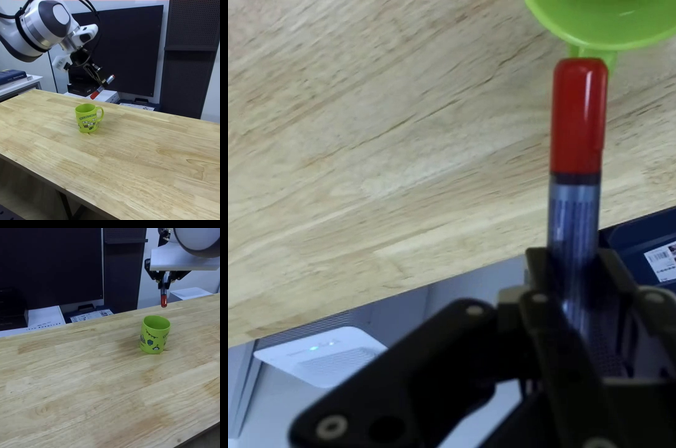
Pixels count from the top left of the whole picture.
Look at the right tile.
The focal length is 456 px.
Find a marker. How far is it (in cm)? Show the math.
Position in the image: (575, 168)
Opposite edges: (549, 197), (599, 199)
Size in pixels = sqrt((599 - 549)^2 + (199 - 197)^2) = 50 px
True size: about 1.7 cm
Distance = focal length * true size / size in pixels = 456 * 1.7 / 50 = 15.5 cm
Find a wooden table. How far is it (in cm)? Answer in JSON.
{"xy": [338, 156], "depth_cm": 36.3}
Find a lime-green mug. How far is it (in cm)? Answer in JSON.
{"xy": [626, 30], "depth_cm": 18.5}
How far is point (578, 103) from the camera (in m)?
0.15
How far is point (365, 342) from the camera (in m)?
1.02
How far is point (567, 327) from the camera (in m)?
0.11
